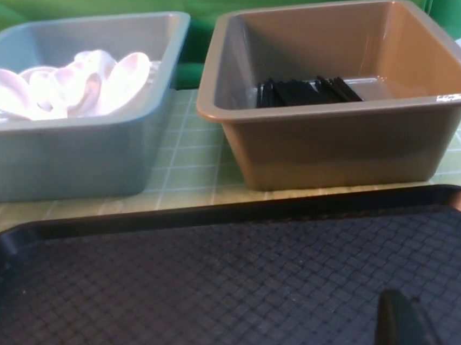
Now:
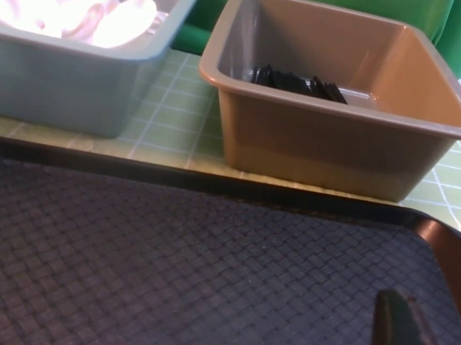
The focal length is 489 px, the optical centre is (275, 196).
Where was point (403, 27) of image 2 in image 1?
[391, 2]
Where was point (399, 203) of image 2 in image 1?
[428, 181]
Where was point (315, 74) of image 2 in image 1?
[318, 73]
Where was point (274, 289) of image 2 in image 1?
[319, 301]
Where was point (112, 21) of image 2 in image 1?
[112, 83]
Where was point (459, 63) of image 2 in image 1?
[459, 21]
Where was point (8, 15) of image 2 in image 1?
[18, 107]
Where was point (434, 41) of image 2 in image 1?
[427, 7]
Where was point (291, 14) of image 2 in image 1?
[277, 24]
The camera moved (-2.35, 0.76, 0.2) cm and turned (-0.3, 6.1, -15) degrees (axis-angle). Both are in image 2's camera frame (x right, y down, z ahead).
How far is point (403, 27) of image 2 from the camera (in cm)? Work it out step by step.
Same point in image 1: (391, 2)
Lens distortion: small
Corrected for the turn = (391, 2) rotated by (0.3, -6.1, 15) degrees = (383, 33)
Shift in x = 383 - 403 = -20 px
Pixels from centre = 383 - 275 = 108 px
Depth = (focal length * move right - pixels from centre * move ahead) / shift = (489 * (-2.35) - 108 * 0.2) / (-20) = (-1149.15 - 21.6) / (-20) = -1170.75 / (-20) = 58.5 cm
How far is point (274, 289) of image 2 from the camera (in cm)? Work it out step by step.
Same point in image 1: (319, 301)
Lens distortion: small
Corrected for the turn = (319, 301) rotated by (0.3, -6.1, 15) degrees = (239, 299)
Shift in x = 239 - 274 = -35 px
Pixels from centre = 239 - 275 = -36 px
Depth = (focal length * move right - pixels from centre * move ahead) / shift = (489 * (-2.35) - (-36) * 0.2) / (-35) = (-1149.15 - (-7.2)) / (-35) = -1141.95 / (-35) = 32.6 cm
